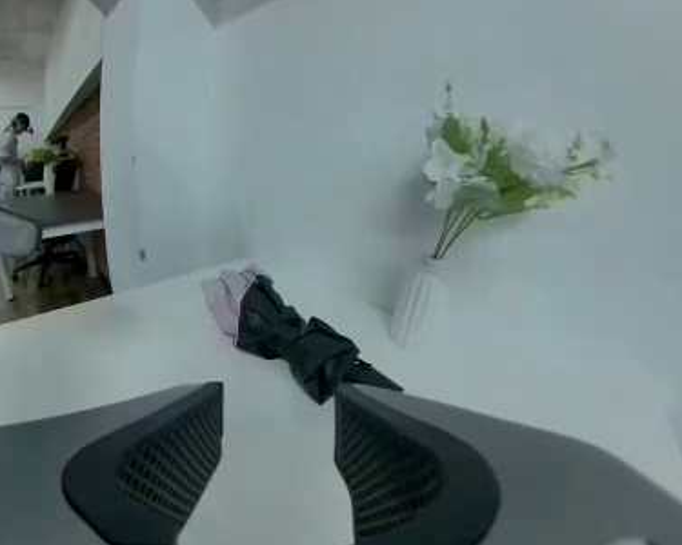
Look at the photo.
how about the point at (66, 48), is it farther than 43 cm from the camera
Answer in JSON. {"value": true}
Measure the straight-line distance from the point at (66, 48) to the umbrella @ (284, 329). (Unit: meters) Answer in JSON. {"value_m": 2.744}
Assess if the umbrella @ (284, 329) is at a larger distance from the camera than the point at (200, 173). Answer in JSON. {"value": false}
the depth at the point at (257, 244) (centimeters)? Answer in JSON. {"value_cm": 57.6}
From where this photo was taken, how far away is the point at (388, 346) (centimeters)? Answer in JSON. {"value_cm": 36.9}
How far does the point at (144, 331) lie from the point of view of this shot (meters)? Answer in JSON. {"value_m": 0.293}
